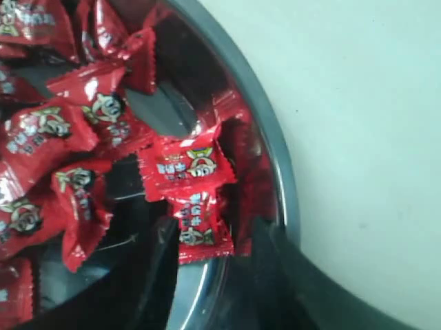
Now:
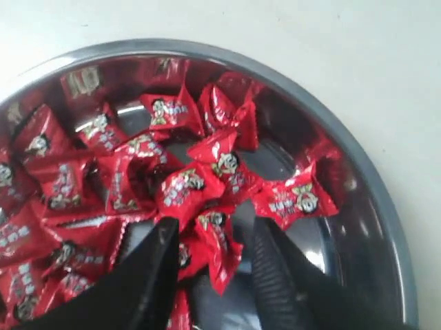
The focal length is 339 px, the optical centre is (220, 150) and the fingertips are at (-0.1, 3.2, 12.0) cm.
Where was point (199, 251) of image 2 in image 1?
[56, 213]
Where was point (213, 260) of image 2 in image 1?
[70, 229]
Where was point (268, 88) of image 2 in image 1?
[175, 15]
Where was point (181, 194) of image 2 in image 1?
[32, 141]
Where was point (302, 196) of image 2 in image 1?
[198, 161]
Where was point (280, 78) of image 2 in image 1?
[194, 5]
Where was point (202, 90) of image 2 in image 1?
out of view
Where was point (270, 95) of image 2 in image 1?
[177, 26]
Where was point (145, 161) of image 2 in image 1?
out of view
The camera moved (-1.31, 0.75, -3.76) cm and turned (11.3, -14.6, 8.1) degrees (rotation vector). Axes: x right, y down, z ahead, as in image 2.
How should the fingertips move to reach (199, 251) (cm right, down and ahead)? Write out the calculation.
In image 1: (56, 213)
Lens distortion: small
Without the rotation = (56, 213) rotated by (-11.3, 14.6, -8.1) degrees = (161, 294)
Disparity in y = 294 − 251 = 43 px
Pixels from centre = 294 − 150 = 144 px
Depth = (focal length × move down − pixels from centre × move ahead) ÷ disparity = (339 × 0.75 − 144 × (-3.76)) ÷ 43 = (254.25 − (-541.44)) ÷ 43 = 795.69 ÷ 43 = 18.5 cm
Right of the camera = (x − centre x) × depth ÷ focal length = (199 − 220) × 18.5 ÷ 339 = -1.1 cm
Down from the camera = (y − centre y) × depth ÷ focal length = (251 − 150) × 18.5 ÷ 339 = 5.5 cm
Offset = (right, down, depth) − fingertips = (-1.1, 5.5, 18.5) − (-0.1, 3.2, 12.0) = (-1.0, 2.3, 6.5) cm
Would the fingertips close on that exact spot? no
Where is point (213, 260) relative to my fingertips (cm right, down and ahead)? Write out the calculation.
In image 1: (70, 229)
Lens distortion: small
Without the rotation = (70, 229) rotated by (-11.3, 14.6, -8.1) degrees = (175, 310)
Disparity in y = 310 − 260 = 50 px
Pixels from centre = 310 − 150 = 160 px
Depth = (focal length × move down − pixels from centre × move ahead) ÷ disparity = (339 × 0.75 − 160 × (-3.76)) ÷ 50 = (254.25 − (-601.6)) ÷ 50 = 855.85 ÷ 50 = 17.1 cm
Right of the camera = (x − centre x) × depth ÷ focal length = (213 − 220) × 17.1 ÷ 339 = -0.4 cm
Down from the camera = (y − centre y) × depth ÷ focal length = (260 − 150) × 17.1 ÷ 339 = 5.5 cm
Offset = (right, down, depth) − fingertips = (-0.4, 5.5, 17.1) − (-0.1, 3.2, 12.0) = (-0.3, 2.3, 5.1) cm
Would the fingertips close on that exact spot? no
